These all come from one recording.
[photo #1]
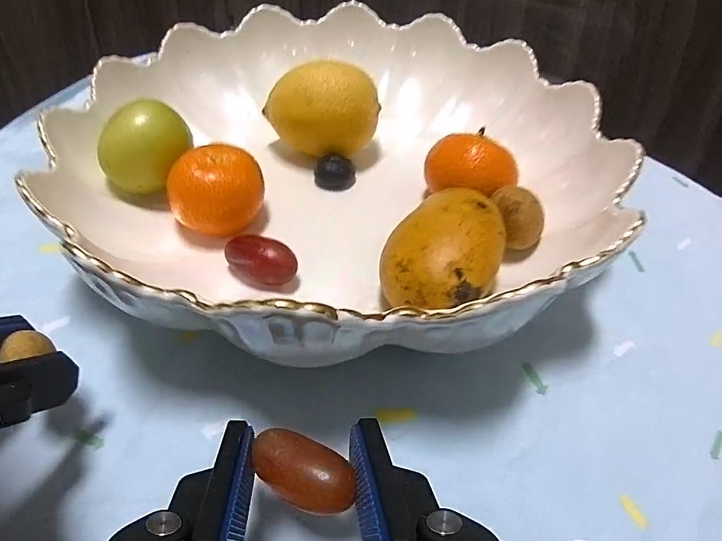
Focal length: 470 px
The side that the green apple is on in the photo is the left.
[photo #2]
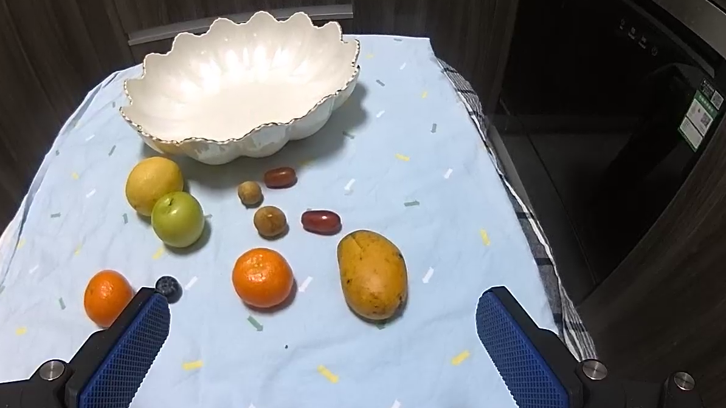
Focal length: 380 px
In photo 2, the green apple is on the left.
